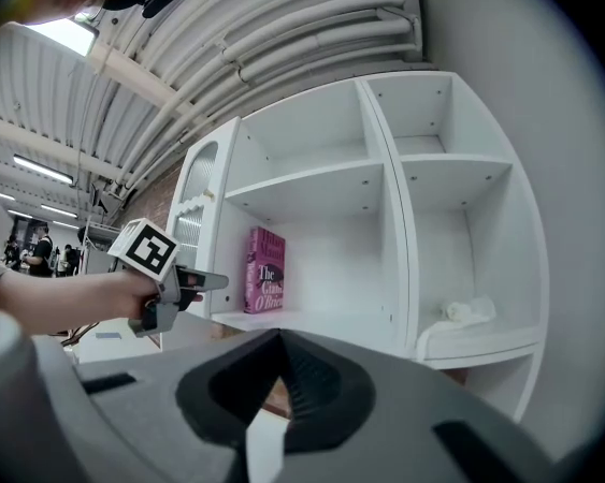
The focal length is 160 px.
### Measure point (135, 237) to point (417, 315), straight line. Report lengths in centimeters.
39.6 centimeters

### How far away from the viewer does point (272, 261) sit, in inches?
19.3 inches

